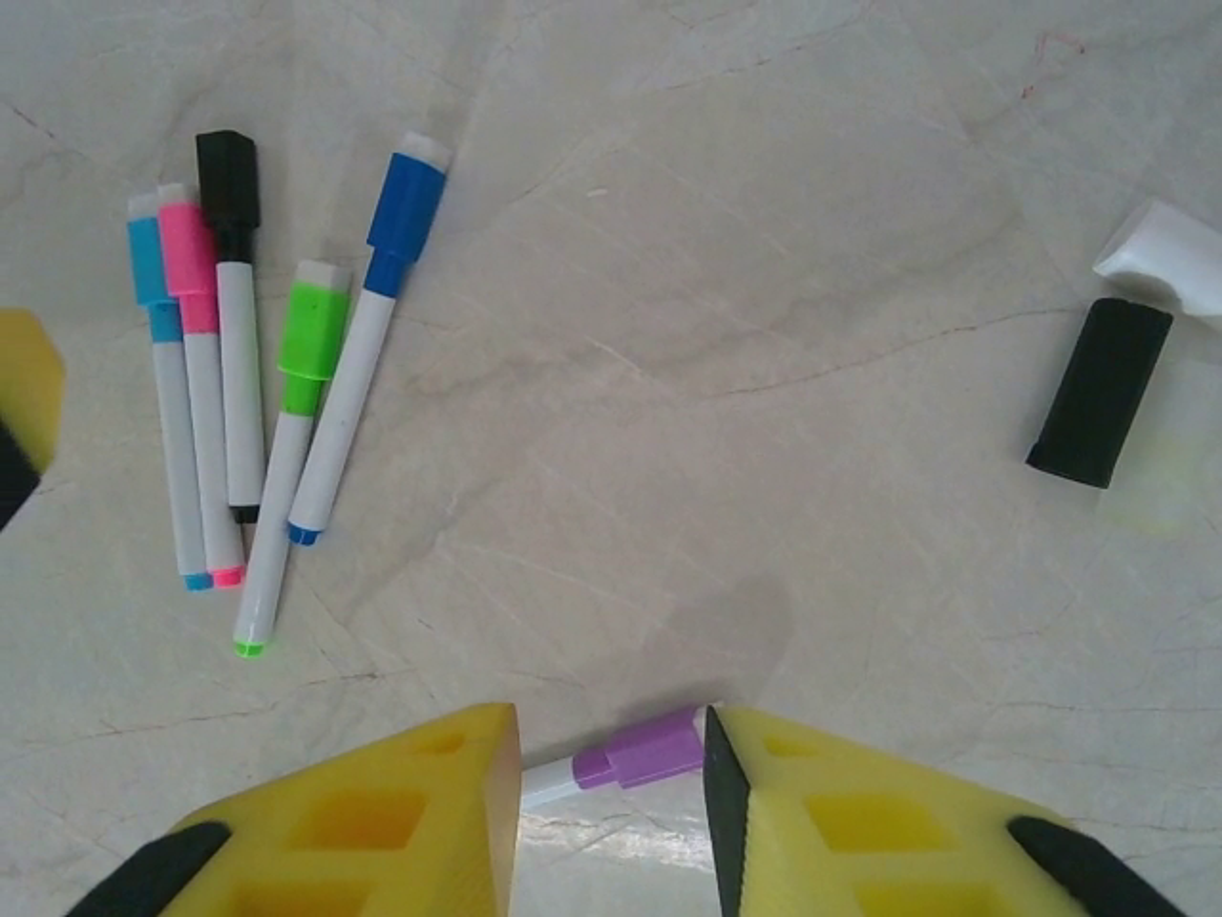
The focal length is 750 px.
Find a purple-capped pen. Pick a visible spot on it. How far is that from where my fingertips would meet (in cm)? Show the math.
Where the fingertips would meet: pixel (614, 744), depth ≈ 9.3 cm
Purple-capped pen: pixel (640, 751), depth ≈ 18.7 cm
Forward = object depth - fingertip depth = 18.7 - 9.3 = 9.4 cm
Right of the fingertips ≈ 0.8 cm
Down from the fingertips ≈ 3.8 cm
Distance = √(forward² + right² + down²) = √(9.4² + 0.8² + 3.8²) = 10.2 cm
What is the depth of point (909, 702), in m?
0.179
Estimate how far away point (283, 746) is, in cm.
22.3
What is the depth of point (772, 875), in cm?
6.1
